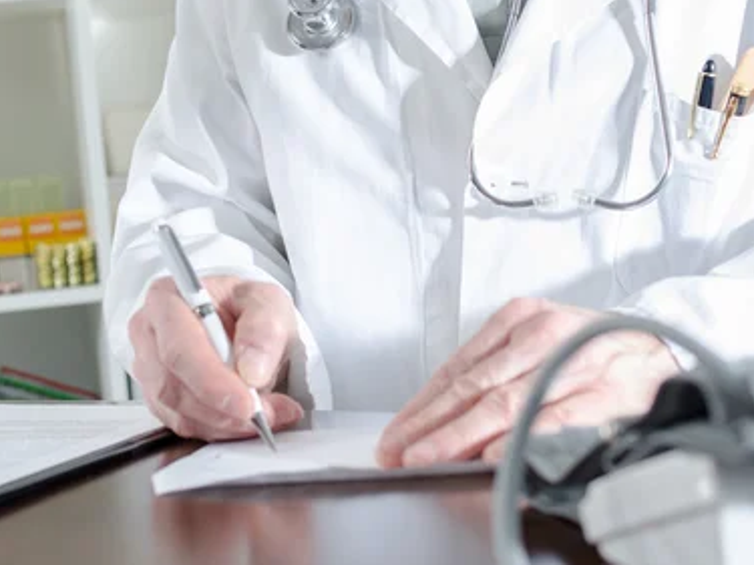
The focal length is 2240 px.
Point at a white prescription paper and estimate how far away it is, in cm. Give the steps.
Pixel: (296, 461)
Opposite edges: (151, 477), (485, 465)
Size in the image = sqrt((485 - 151)^2 + (477 - 465)^2) = 334 px
Actual size: about 17.0 cm
Distance from the camera = focal length * actual size / size in the image = 2240 * 17.0 / 334 = 114.0 cm
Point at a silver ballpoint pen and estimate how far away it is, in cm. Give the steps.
Pixel: (208, 316)
Opposite edges: (159, 226), (276, 449)
Size in the image = sqrt((276 - 159)^2 + (449 - 226)^2) = 252 px
Actual size: about 13.9 cm
Distance from the camera = focal length * actual size / size in the image = 2240 * 13.9 / 252 = 123.6 cm
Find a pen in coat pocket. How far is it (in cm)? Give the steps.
Pixel: (702, 93)
Opposite edges: (690, 137), (712, 61)
Size in the image = sqrt((712 - 690)^2 + (137 - 61)^2) = 79 px
Actual size: about 4.9 cm
Distance from the camera = focal length * actual size / size in the image = 2240 * 4.9 / 79 = 138.9 cm
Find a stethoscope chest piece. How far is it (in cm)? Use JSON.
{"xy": [318, 11], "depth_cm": 147.6}
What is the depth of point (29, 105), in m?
2.573
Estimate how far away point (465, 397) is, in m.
1.104
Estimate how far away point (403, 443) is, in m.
1.105
